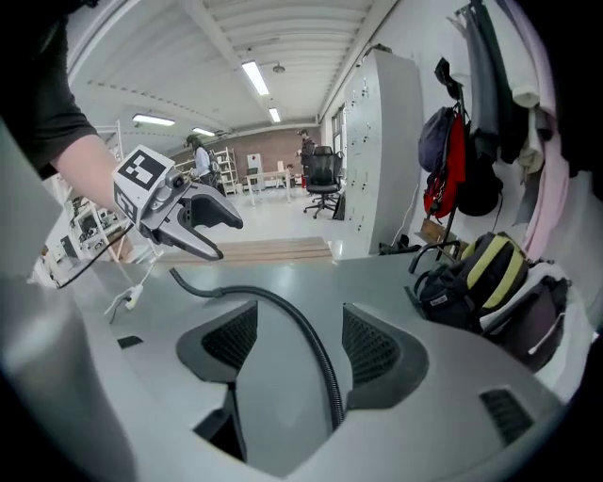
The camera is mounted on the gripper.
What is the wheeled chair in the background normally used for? It is normally used for sitting on, such as at a desk.
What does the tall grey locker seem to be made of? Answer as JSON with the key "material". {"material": "metal"}
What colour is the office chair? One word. Black
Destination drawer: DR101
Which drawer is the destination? Drawer DR101
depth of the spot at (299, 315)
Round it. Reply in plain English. That's 21 inches.
